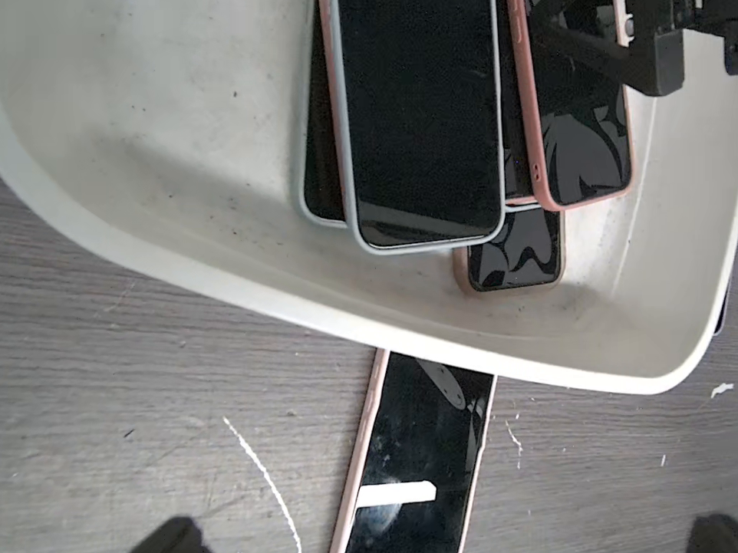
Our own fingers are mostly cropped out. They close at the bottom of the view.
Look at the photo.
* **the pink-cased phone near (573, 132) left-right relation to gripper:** right
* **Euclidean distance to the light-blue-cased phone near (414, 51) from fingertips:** 19.3 centimeters
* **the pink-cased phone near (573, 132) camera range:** 26.5 centimeters
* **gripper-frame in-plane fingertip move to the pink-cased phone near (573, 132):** 7.2 centimeters right, 2.3 centimeters up
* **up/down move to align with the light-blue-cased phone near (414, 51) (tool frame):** 6.2 centimeters up
